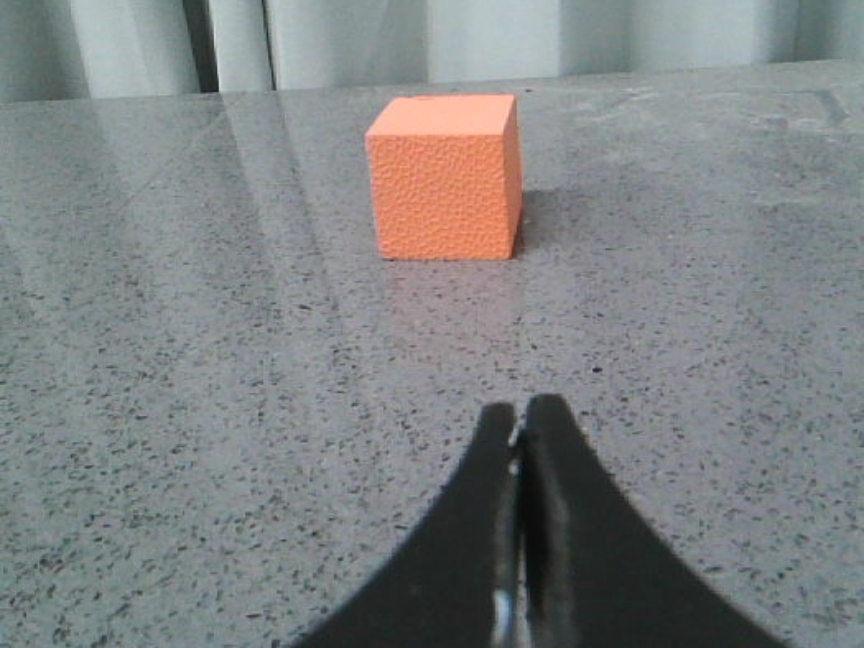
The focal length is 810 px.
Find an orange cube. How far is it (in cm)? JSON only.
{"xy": [446, 176], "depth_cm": 34.8}
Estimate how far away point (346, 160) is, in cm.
49.6
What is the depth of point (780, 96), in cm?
57.9
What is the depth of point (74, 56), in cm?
68.2
